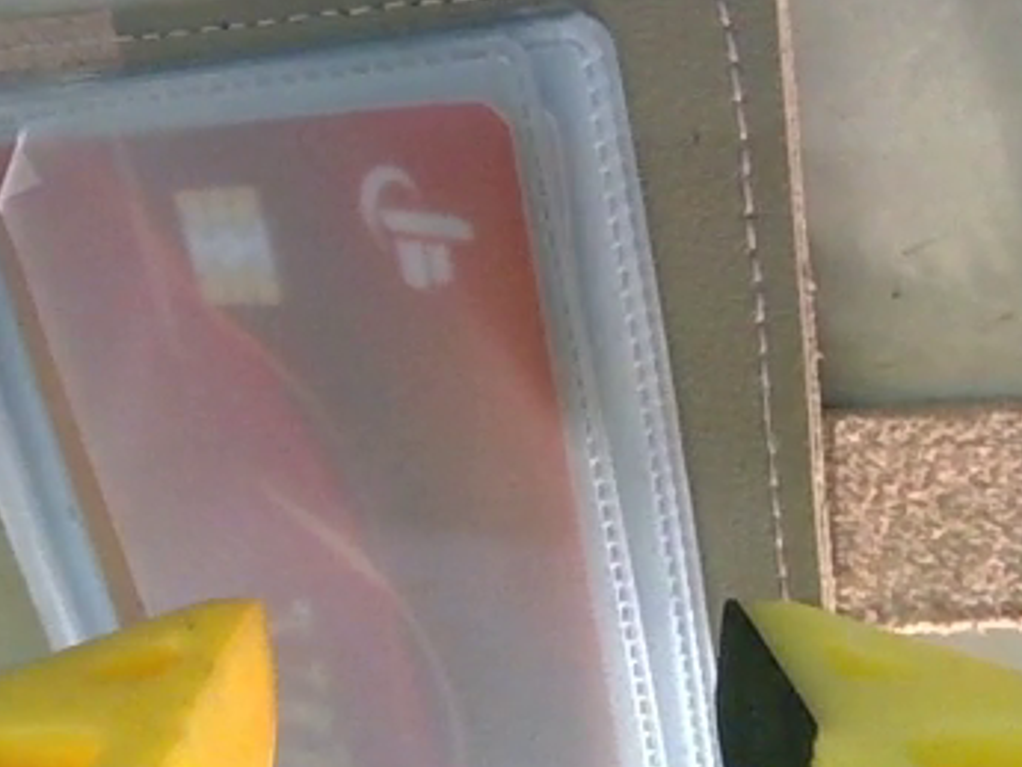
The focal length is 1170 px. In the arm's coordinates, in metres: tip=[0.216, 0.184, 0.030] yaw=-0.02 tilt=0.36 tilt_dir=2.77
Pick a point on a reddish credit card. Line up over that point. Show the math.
Reddish credit card: pixel (330, 430)
Spot straight below the gripper: (549, 556)
Error right in the picture ~ -0.020 m
Error up in the picture ~ 0.011 m
Picture right, in the arm's axes = (cos(yaw), sin(yaw)) = (cos(-0.02), sin(-0.02)) = (1.000, -0.020)
Picture up, in the arm's axes = (-sin(yaw), cos(yaw)) = (0.020, 1.000)
Move = error right * picture right + error up * picture up = -0.020 * (1.000, -0.020) + 0.011 * (0.020, 1.000) = (-0.020, 0.011) m
Goal = tip + move = (0.216, 0.184) + (-0.020, 0.011) = (0.196, 0.195) m
Length of the move = sqrt((-0.020)**2 + 0.011**2) = 0.023 m
Lined up before moving (within 0.02 m)? 0.023 >= 0.02, so no
